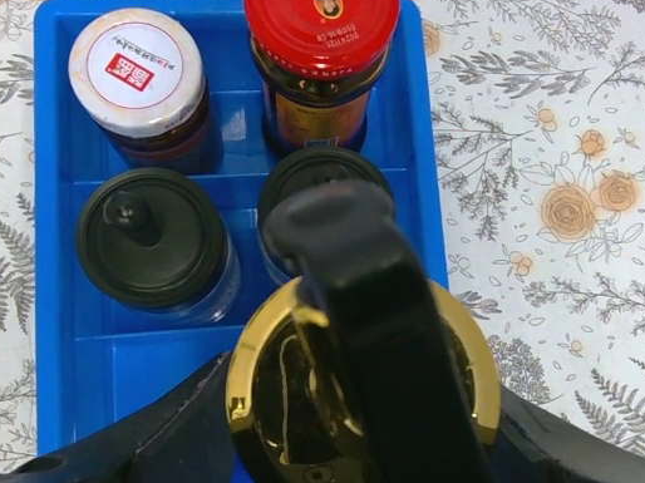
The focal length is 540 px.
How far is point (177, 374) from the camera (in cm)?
33.1
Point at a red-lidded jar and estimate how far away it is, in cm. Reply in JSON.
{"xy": [323, 31], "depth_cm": 22.3}
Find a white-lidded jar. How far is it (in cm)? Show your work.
Pixel: (134, 67)
Edge pixels: (83, 107), (206, 82)
Size in the image = sqrt((206 - 83)**2 + (107 - 82)**2) = 126 px
True size ~ 5.7 cm
Depth = focal length * true size / size in the image = 540 * 5.7 / 126 = 24.4 cm
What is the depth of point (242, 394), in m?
0.110
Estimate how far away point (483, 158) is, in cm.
37.5
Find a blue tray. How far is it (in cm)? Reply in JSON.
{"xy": [112, 358], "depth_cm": 32.1}
